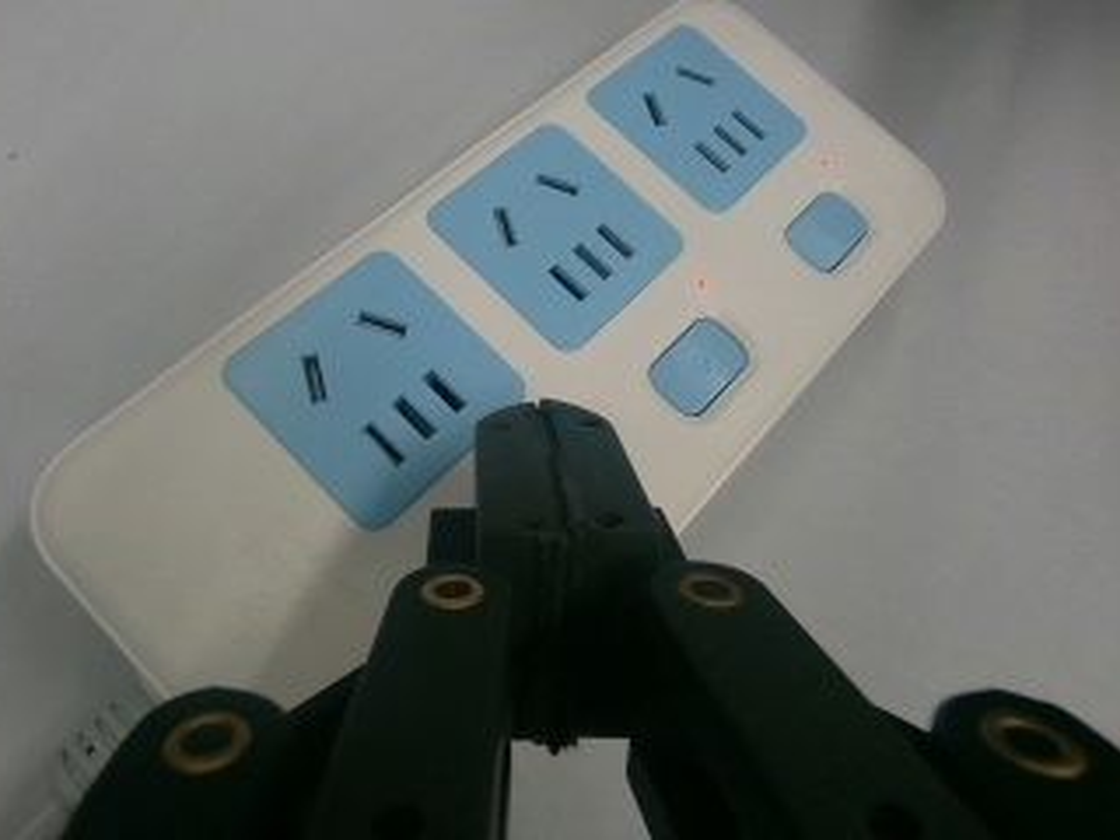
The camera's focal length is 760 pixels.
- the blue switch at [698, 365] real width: 11 millimetres
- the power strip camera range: 130 millimetres
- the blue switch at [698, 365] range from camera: 125 millimetres
